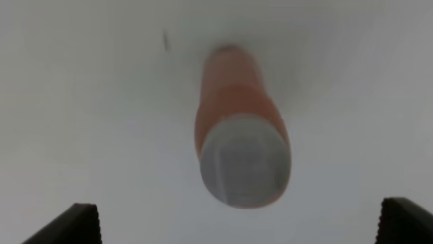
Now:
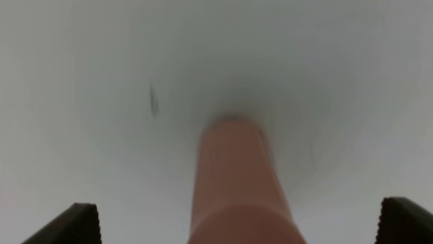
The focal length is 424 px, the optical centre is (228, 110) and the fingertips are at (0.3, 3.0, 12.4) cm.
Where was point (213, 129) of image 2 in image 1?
[214, 57]
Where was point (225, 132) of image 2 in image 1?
[224, 56]
